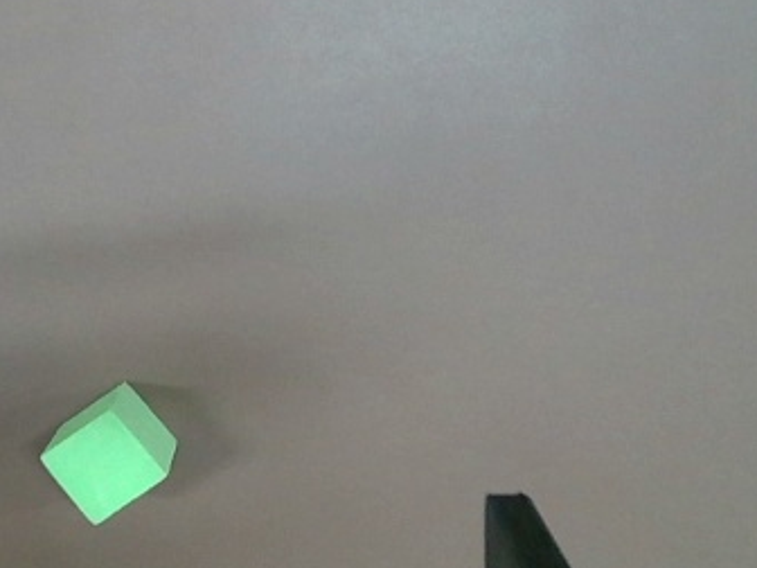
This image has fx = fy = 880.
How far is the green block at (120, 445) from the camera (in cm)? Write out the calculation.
Actual size ≈ 7.7 cm
Opposite edges: (63, 492), (156, 417)
Apparent size = √((156 − 63)² + (492 − 417)²) = 119 px
Depth = focal length × actual size ÷ apparent size = 880 × 7.7 ÷ 119 = 56.9 cm
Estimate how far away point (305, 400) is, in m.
0.63
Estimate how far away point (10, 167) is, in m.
0.61
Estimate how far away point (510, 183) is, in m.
0.61
